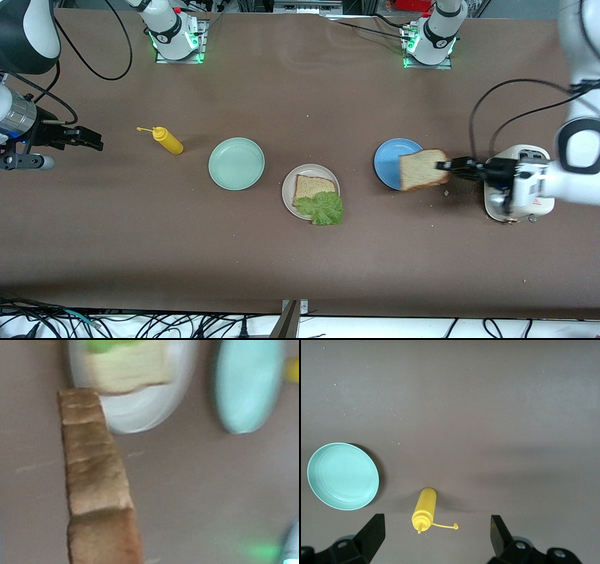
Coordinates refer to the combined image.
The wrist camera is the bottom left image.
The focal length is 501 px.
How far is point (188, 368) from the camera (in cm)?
66.8
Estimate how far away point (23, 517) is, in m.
0.475
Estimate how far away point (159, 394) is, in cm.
59.1
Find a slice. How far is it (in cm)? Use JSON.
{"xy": [98, 525], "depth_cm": 14.1}
